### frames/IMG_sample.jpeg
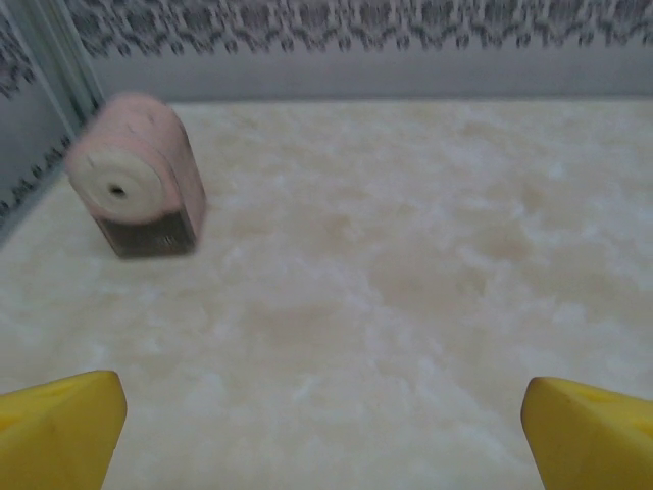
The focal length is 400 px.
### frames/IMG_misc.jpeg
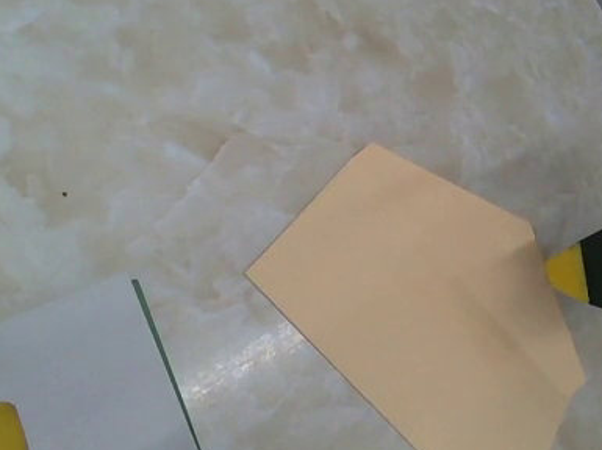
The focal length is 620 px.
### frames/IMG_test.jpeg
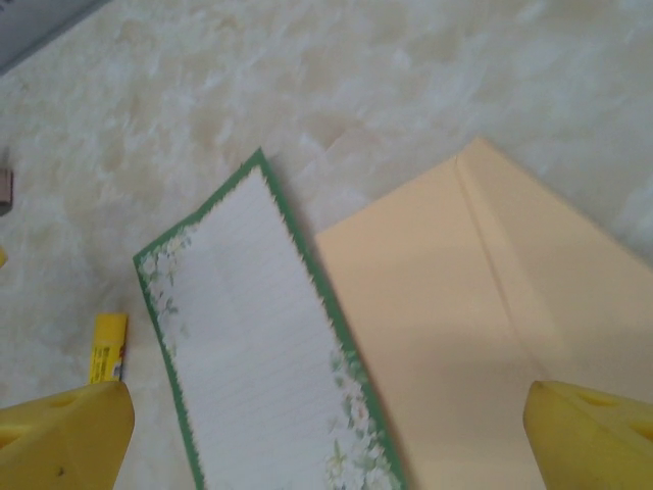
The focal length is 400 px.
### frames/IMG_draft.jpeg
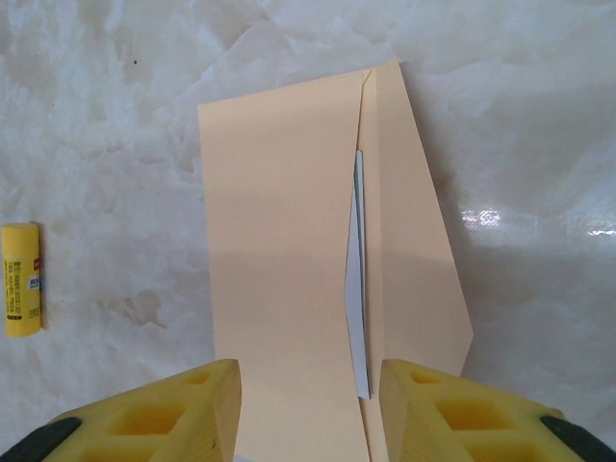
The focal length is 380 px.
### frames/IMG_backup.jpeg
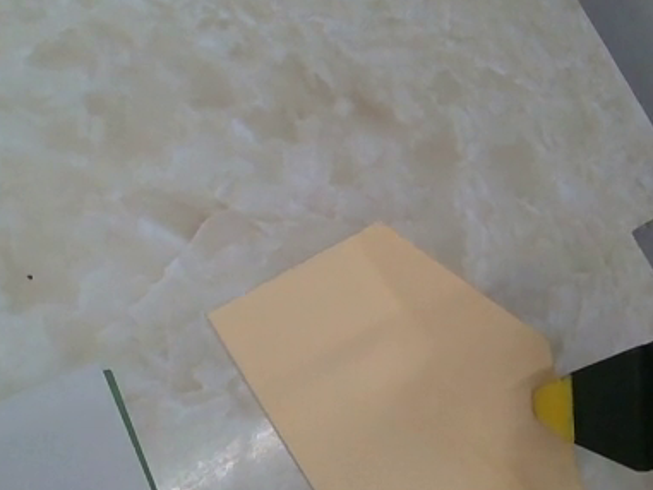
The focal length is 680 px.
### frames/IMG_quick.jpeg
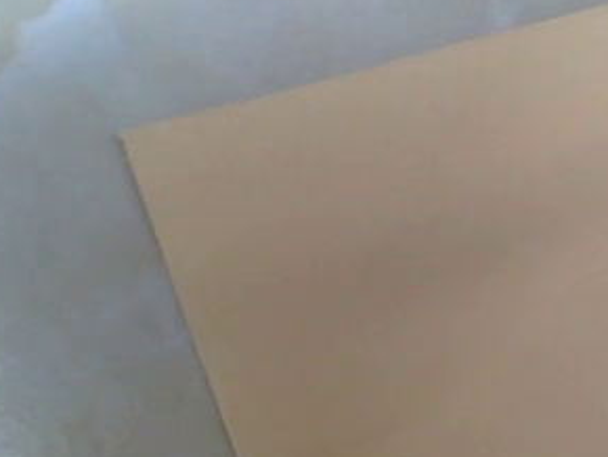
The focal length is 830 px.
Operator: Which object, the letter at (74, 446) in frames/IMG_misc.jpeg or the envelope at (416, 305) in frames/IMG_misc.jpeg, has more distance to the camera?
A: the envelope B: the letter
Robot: A
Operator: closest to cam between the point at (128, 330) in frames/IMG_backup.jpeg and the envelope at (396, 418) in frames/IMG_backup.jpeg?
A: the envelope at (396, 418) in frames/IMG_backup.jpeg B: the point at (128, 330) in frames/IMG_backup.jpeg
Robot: B
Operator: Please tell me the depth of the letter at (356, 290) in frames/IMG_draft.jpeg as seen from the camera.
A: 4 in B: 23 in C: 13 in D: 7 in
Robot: D
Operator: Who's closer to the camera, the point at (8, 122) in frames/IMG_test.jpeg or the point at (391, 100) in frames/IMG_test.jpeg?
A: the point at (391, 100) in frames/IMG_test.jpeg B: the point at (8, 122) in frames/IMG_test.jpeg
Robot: A
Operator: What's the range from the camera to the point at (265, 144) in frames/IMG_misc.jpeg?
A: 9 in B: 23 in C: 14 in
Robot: C
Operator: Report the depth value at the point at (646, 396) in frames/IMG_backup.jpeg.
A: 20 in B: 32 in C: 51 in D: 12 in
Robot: D
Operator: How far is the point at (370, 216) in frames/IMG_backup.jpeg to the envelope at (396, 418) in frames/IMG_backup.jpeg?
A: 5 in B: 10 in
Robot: A
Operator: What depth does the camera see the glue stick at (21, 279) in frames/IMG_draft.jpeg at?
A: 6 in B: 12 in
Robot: B
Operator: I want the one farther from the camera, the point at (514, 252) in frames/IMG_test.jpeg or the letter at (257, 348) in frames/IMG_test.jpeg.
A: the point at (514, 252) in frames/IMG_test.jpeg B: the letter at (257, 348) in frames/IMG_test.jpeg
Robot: B
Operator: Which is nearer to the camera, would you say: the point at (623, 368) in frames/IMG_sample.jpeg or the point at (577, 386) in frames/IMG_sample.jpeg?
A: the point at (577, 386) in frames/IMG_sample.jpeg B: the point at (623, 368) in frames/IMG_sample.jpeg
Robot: A
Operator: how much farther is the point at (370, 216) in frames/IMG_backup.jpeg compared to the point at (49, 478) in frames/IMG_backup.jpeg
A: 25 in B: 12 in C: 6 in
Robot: C
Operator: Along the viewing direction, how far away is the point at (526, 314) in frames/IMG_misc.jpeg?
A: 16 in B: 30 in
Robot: A
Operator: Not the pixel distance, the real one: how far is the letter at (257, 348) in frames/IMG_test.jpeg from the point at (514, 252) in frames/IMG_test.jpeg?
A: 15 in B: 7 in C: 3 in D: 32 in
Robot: B
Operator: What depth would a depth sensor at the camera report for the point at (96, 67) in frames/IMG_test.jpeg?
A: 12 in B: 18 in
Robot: B
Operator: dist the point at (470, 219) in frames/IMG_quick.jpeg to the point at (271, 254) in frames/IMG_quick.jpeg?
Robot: 1 in
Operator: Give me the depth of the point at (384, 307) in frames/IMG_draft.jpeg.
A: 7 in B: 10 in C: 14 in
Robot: A
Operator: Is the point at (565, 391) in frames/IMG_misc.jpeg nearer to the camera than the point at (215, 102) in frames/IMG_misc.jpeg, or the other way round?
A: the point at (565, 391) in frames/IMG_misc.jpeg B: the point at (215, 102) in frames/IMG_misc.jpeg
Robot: B
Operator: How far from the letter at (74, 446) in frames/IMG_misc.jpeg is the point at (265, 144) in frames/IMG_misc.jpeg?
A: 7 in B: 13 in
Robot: A
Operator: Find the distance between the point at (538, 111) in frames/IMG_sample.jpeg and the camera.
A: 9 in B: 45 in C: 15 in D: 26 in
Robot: C
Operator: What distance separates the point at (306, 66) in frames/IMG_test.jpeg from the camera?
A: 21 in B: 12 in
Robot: B
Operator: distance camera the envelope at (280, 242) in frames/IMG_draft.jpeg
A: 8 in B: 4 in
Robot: A
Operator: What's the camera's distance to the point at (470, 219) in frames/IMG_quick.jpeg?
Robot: 4 in
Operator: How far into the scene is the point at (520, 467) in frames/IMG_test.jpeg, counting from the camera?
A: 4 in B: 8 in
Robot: B
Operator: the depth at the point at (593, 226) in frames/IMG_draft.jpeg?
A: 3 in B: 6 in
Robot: B
